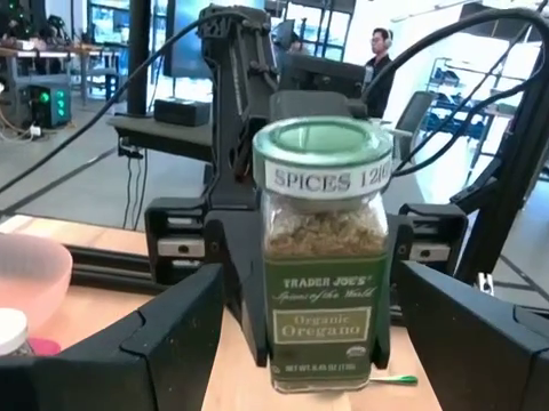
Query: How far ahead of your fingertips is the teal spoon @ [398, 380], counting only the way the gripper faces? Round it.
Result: Estimated 25cm.
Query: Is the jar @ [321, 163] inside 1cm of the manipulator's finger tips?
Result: no
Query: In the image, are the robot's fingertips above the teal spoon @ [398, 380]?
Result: Yes.
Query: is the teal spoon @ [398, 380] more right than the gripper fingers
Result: yes
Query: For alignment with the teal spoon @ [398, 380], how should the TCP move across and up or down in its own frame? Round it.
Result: It's 14cm to the right and 29cm down in the gripper's frame.
